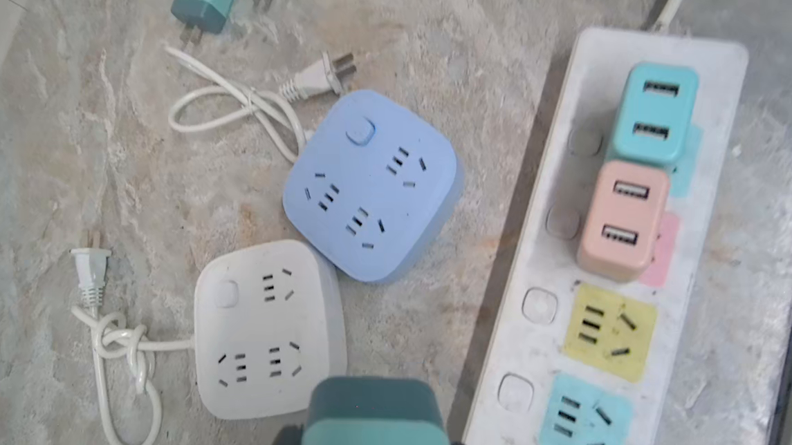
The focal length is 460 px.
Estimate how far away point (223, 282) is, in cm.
30.6
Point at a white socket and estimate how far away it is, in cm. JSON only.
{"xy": [270, 341], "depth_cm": 28.5}
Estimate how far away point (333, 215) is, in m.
0.288
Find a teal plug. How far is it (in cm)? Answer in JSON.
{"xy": [201, 5], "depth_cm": 38.1}
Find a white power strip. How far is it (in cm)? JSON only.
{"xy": [515, 408], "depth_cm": 22.6}
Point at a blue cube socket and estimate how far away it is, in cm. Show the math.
Pixel: (372, 191)
Opposite edges: (324, 256), (420, 119)
Apparent size = √((420 − 324)² + (256 − 119)²) = 167 px
Physical size ≈ 9.7 cm
Distance from the camera = focal length × physical size / apparent size = 460 × 9.7 / 167 = 26.7 cm
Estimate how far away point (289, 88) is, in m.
0.335
